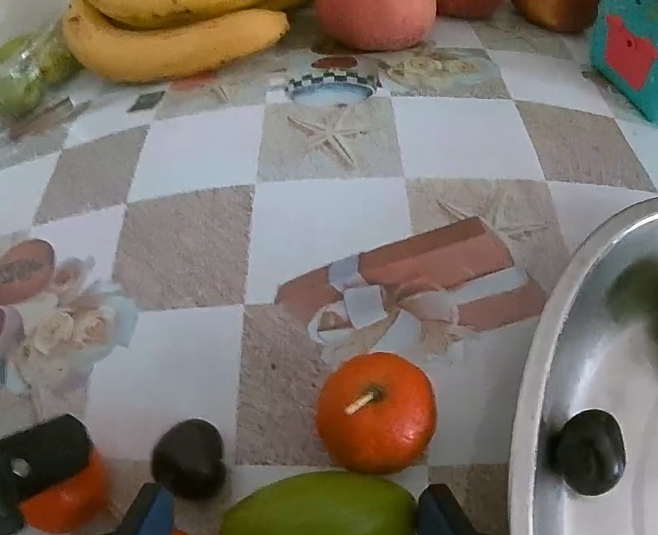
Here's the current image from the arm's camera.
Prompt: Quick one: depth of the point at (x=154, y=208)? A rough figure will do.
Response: 213 millimetres

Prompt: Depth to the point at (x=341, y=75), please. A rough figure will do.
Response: 256 millimetres

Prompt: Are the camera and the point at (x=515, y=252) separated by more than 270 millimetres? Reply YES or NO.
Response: NO

